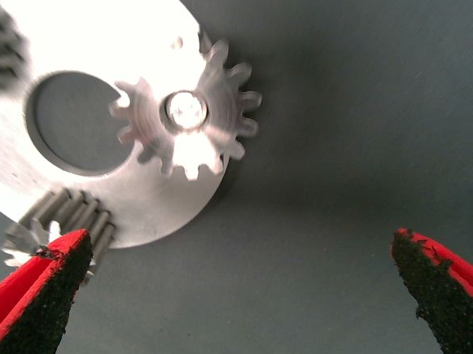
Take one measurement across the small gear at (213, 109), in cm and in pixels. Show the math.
Physical size: about 4.4 cm
Endpoints: (137, 140), (256, 92)
Size in pixels = sqrt((256 - 137)^2 + (140 - 92)^2) = 128 px
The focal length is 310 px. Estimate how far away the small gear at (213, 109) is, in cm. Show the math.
Distance from the camera = focal length * physical size / size in pixels = 310 * 4.4 / 128 = 10.7 cm
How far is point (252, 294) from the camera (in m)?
0.194
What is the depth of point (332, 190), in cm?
16.2
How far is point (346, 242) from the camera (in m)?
0.176
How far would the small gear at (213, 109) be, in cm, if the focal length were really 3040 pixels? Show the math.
Distance from the camera = focal length * physical size / size in pixels = 3040 * 4.4 / 128 = 104.5 cm
